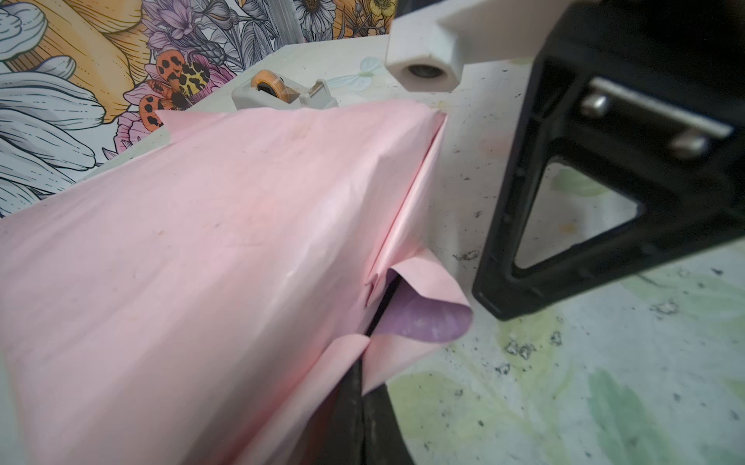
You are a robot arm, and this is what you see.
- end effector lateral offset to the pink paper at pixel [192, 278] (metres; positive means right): -0.047
